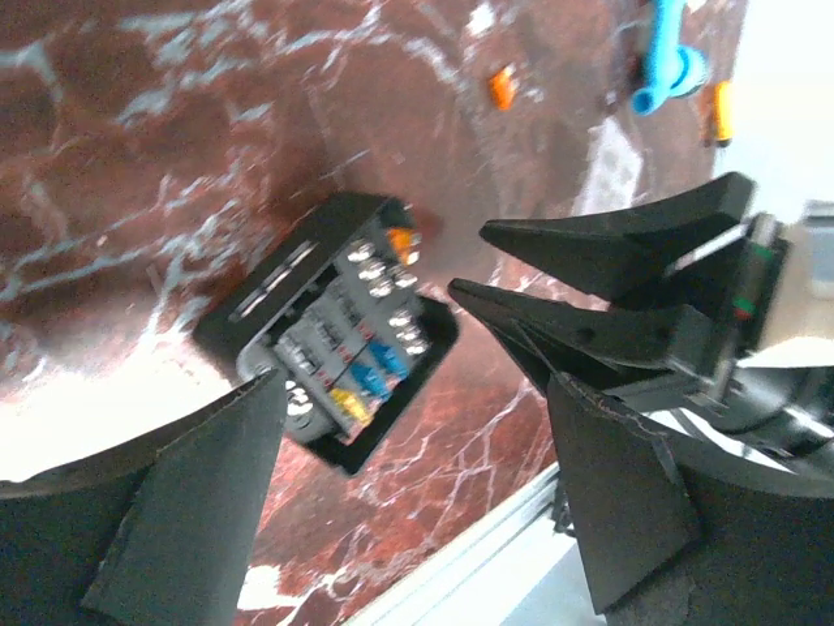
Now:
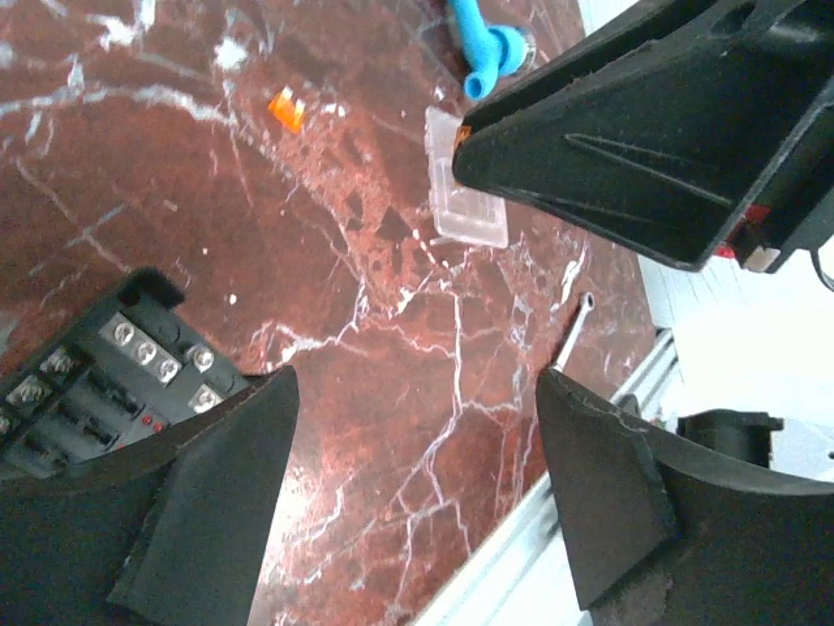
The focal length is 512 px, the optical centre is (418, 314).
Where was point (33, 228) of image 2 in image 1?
[304, 156]
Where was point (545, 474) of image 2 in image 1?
[555, 462]
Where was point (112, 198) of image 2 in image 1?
[363, 142]
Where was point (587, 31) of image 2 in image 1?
[737, 60]
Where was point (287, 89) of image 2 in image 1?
[510, 66]
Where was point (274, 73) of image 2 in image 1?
[505, 47]
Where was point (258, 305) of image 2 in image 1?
[430, 265]
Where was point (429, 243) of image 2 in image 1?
hidden
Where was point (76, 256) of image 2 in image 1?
[324, 188]
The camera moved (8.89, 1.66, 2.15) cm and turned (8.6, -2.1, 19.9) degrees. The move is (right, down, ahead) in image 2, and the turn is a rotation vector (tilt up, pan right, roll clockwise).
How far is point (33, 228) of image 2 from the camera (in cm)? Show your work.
Match in image 1: (304, 156)
Lens distortion: small
Without the rotation = (304, 156) rotated by (-8.6, 2.1, -19.9) degrees = (294, 279)
Shift in x = 294 - 33 = 261 px
Pixels from centre = 294 - 418 = -124 px
Depth = (focal length * move right - pixels from centre * move ahead) / shift = (512 * 8.89 - (-124) * 2.15) / 261 = (4551.68 - (-266.6)) / 261 = 4818.28 / 261 = 18.5 cm
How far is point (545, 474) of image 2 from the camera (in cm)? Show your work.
Match in image 1: (555, 462)
Lens distortion: small
Without the rotation = (555, 462) rotated by (-8.6, 2.1, -19.9) degrees = (641, 487)
Shift in x = 641 - 545 = 96 px
Pixels from centre = 641 - 418 = 223 px
Depth = (focal length * move right - pixels from centre * move ahead) / shift = (512 * 8.89 - 223 * 2.15) / 96 = (4551.68 - 479.45) / 96 = 4072.23 / 96 = 42.4 cm
